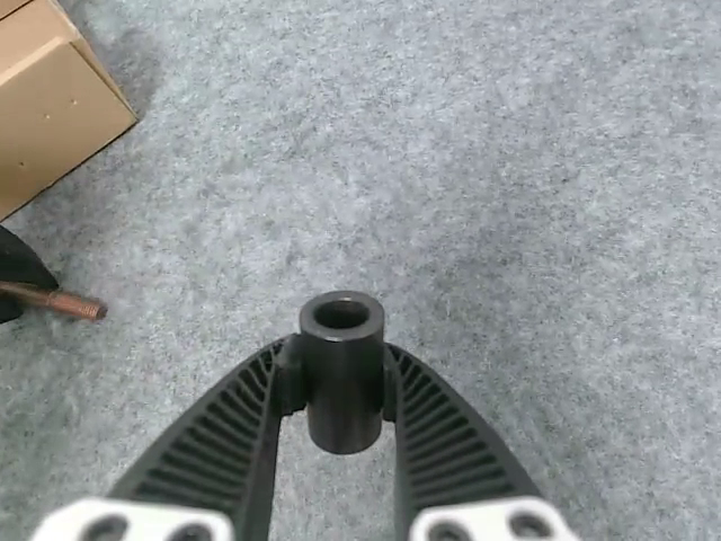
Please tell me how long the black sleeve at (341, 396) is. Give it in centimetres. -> 4.1 cm.
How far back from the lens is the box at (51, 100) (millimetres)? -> 281 mm.
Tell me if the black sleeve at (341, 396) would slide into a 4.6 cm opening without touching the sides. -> Yes.
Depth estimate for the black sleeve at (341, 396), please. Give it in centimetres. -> 12.1 cm.
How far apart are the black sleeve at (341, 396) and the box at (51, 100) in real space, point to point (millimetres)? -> 264 mm.
